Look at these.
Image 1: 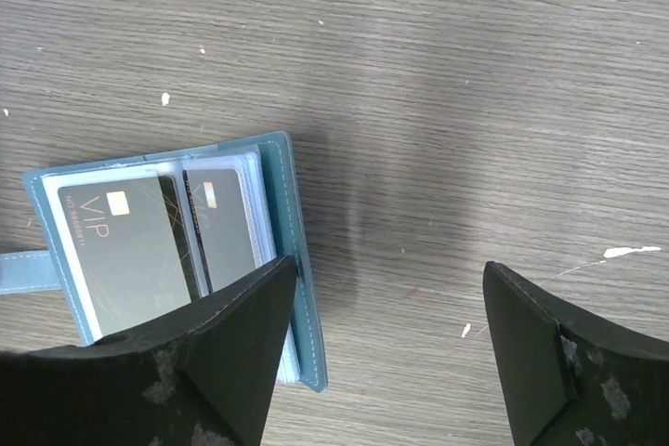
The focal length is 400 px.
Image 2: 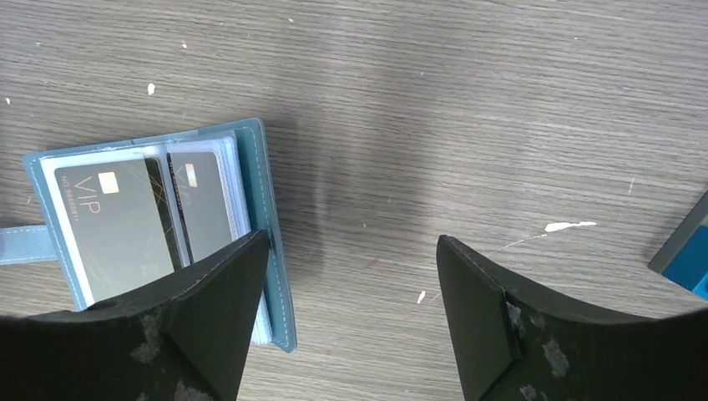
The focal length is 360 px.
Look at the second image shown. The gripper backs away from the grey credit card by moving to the right.
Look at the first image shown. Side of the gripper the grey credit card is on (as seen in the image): left
